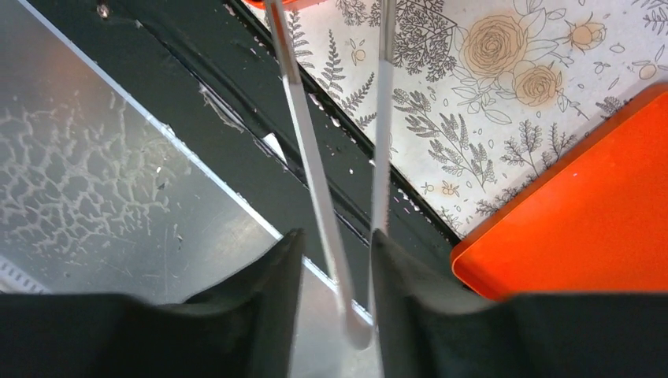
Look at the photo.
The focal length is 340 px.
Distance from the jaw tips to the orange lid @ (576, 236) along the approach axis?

about 6.7cm

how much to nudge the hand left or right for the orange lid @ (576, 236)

19.5cm to the right

